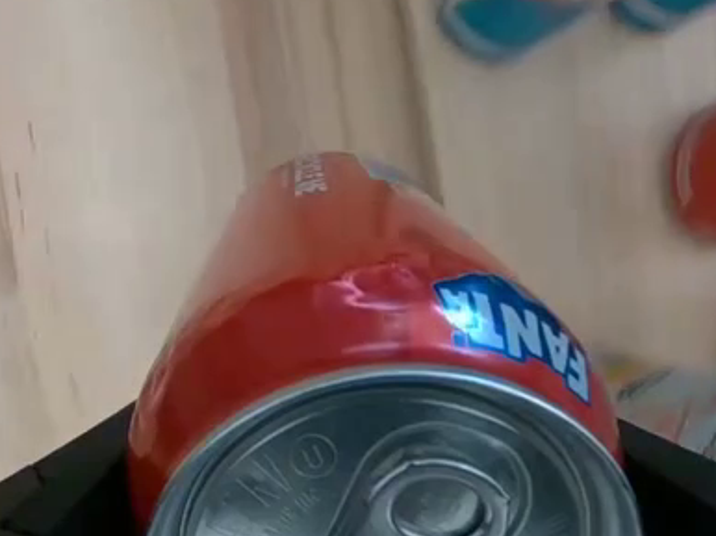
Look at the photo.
### Suppose the lens is sharp at the distance of the red Fanta can at pixel column 381, row 492. Is the blue can at pixel column 646, row 15 blurry from being behind the focus or in front of the focus?
behind the focus

### Which wording, closer to or farther from, turns 'the blue can at pixel column 646, row 15 is ___ the lens than the red Fanta can at pixel column 381, row 492' into a correct statement?
farther from

### If the photo were cut along a vertical line running between the blue can at pixel column 646, row 15 and the red Fanta can at pixel column 381, row 492, which piece would hold the blue can at pixel column 646, row 15, the right or left one?
right

### To crop the blue can at pixel column 646, row 15 out of the photo while keeping the red Fanta can at pixel column 381, row 492, which edge should you trim from: top or bottom?
top

